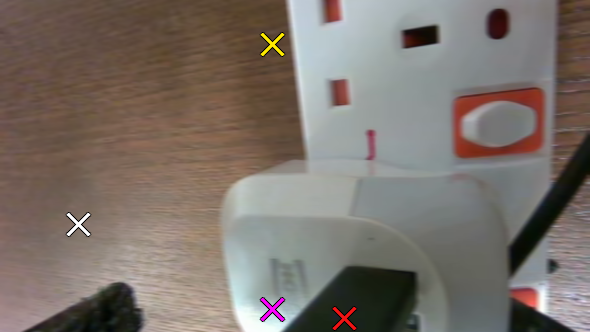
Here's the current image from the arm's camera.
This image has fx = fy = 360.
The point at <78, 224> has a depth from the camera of 8 inches.
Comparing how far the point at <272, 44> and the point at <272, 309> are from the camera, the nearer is the point at <272, 309>.
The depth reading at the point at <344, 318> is 2 inches.
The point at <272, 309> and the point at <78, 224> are 7 inches apart.
